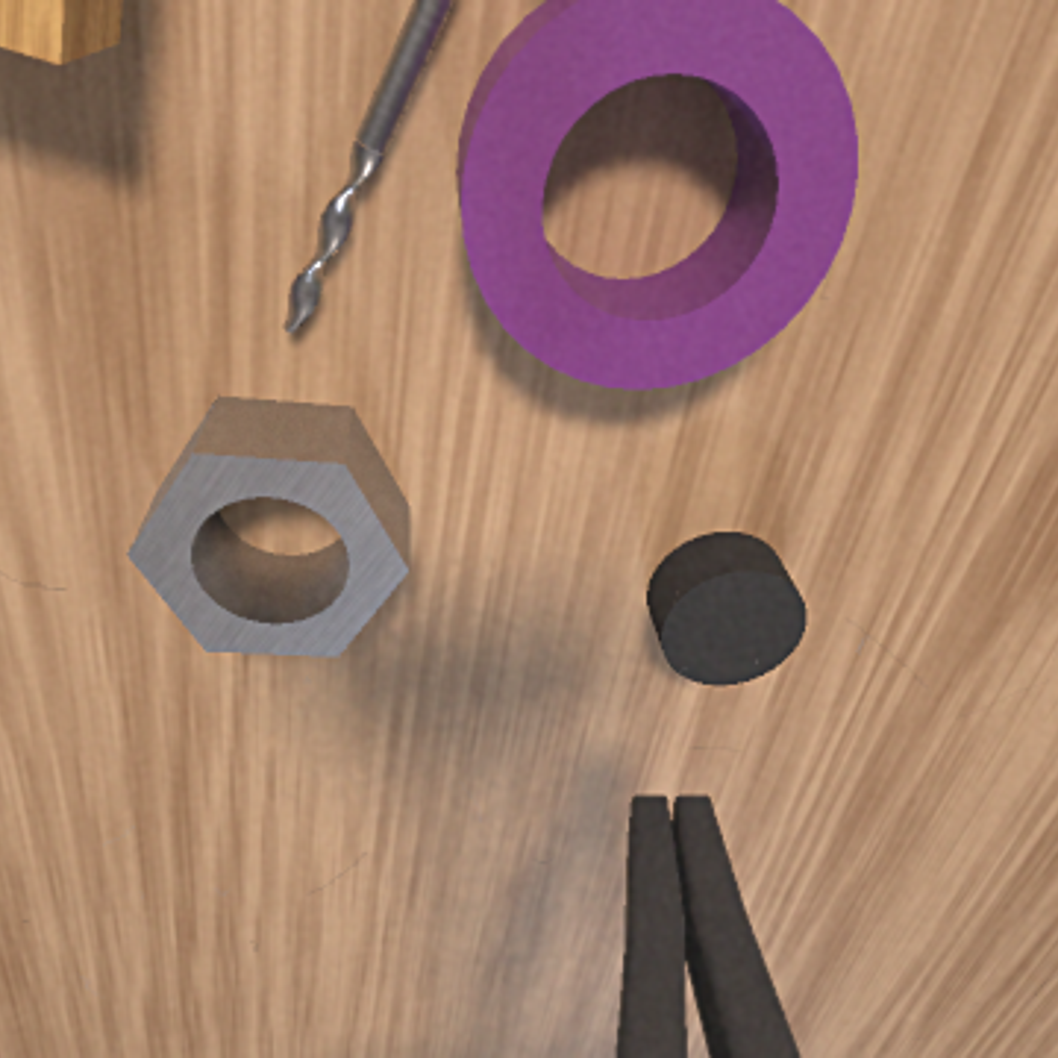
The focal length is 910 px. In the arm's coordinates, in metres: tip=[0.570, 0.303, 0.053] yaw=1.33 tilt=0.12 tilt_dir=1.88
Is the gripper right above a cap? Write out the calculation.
Cap: pixel (724, 609)
Where the gripper would land: (605, 597)
Gap right in the picture ≈ 0.020 m
Gap up in the picture ≈ 0.006 m
Picture right, in the arm's axes = (cos(yaw), sin(yaw)) = (cos(1.33), sin(1.33)) = (0.238, 0.971)
Picture up, in the arm's axes = (-sin(yaw), cos(yaw)) = (-0.971, 0.238)
Move = gap right · picture right + gap up · picture up = 0.020 · (0.238, 0.971) + 0.006 · (-0.971, 0.238) = (-0.001, 0.021) m
New position = tip + move = (0.570, 0.303) + (-0.001, 0.021) = (0.569, 0.324) m
Distance to move = √((-0.001)² + 0.021²) = 0.021 m
Lined up (within 0.02 m)? 0.021 ≥ 0.02, so no
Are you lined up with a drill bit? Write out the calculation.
Drill bit: pixel (368, 148)
Where the gripper would land: (605, 597)
Gap right in the picture ≈ -0.038 m
Gap up in the picture ≈ 0.087 m
Picture right, in the arm's axes = (cos(yaw), sin(yaw)) = (cos(1.33), sin(1.33)) = (0.238, 0.971)
Picture up, in the arm's axes = (-sin(yaw), cos(yaw)) = (-0.971, 0.238)
Move = gap right · picture right + gap up · picture up = -0.038 · (0.238, 0.971) + 0.087 · (-0.971, 0.238) = (-0.094, -0.016) m
New position = tip + move = (0.570, 0.303) + (-0.094, -0.016) = (0.476, 0.287) m
Distance to move = √((-0.094)² + (-0.016)²) = 0.095 m
Lined up (within 0.02 m)? 0.095 ≥ 0.02, so no
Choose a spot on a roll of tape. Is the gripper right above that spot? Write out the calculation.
Roll of tape: pixel (745, 245)
Where the gripper would land: (605, 597)
Gap right in the picture ≈ 0.015 m
Gap up in the picture ≈ 0.074 m
Picture right, in the arm's axes = (cos(yaw), sin(yaw)) = (cos(1.33), sin(1.33)) = (0.238, 0.971)
Picture up, in the arm's axes = (-sin(yaw), cos(yaw)) = (-0.971, 0.238)
Move = gap right · picture right + gap up · picture up = 0.015 · (0.238, 0.971) + 0.074 · (-0.971, 0.238) = (-0.068, 0.032) m
New position = tip + move = (0.570, 0.303) + (-0.068, 0.032) = (0.502, 0.335) m
Distance to move = √((-0.068)² + 0.032²) = 0.075 m
Lined up (within 0.02 m)? 0.075 ≥ 0.02, so no
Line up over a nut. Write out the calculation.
Nut: pixel (254, 580)
Where the gripper would land: (605, 597)
Gap right in the picture ≈ -0.065 m
Gap up in the picture ≈ 0.017 m
Picture right, in the arm's axes = (cos(yaw), sin(yaw)) = (cos(1.33), sin(1.33)) = (0.238, 0.971)
Picture up, in the arm's axes = (-sin(yaw), cos(yaw)) = (-0.971, 0.238)
Move = gap right · picture right + gap up · picture up = -0.065 · (0.238, 0.971) + 0.017 · (-0.971, 0.238) = (-0.032, -0.059) m
New position = tip + move = (0.570, 0.303) + (-0.032, -0.059) = (0.538, 0.244) m
Distance to move = √((-0.032)² + (-0.059)²) = 0.067 m
Lined up already (within 0.02 m)? 0.067 ≥ 0.02, so no
